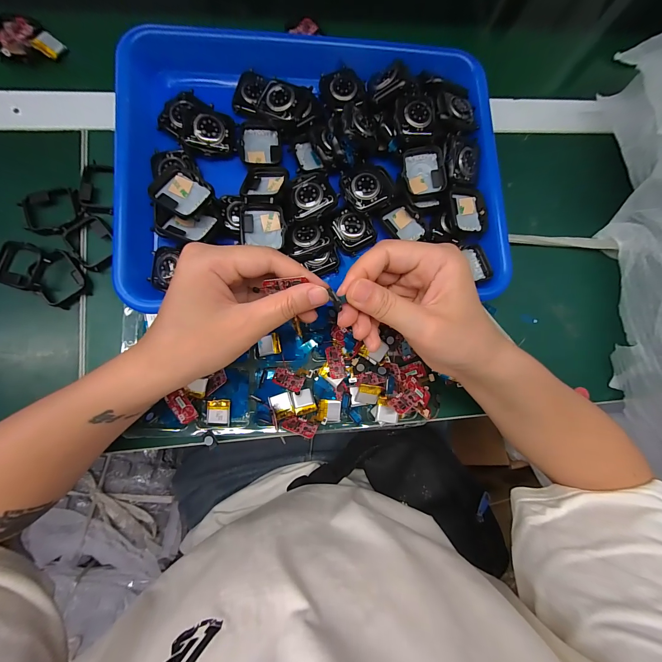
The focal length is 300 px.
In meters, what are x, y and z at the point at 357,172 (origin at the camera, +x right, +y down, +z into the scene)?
(0.023, -0.138, 0.261)

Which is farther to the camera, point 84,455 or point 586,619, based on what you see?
point 84,455

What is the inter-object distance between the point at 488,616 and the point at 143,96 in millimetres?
467

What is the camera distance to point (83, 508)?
0.707 metres

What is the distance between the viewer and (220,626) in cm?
17.5

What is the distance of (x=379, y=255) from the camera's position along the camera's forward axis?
0.182 metres

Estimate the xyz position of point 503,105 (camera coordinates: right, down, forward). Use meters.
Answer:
(0.195, -0.255, 0.340)

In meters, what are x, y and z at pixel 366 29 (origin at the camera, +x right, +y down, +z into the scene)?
(0.171, -1.453, 1.446)

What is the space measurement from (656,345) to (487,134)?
0.241 m

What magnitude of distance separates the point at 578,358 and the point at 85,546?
1038 millimetres

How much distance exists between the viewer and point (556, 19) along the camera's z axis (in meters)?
1.249

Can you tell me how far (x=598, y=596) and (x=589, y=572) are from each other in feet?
0.046

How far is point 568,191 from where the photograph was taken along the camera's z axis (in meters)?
0.318

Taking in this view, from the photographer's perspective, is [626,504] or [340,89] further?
[340,89]

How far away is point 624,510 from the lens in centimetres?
22.1

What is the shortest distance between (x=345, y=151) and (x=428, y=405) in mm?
231

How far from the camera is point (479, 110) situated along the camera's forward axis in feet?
0.936

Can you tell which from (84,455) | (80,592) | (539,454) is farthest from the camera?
(80,592)

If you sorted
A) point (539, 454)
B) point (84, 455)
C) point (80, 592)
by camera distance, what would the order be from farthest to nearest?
point (80, 592) → point (539, 454) → point (84, 455)

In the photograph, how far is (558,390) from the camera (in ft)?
0.746

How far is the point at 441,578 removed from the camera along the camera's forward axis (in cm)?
21.7

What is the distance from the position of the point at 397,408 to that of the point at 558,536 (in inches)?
5.95
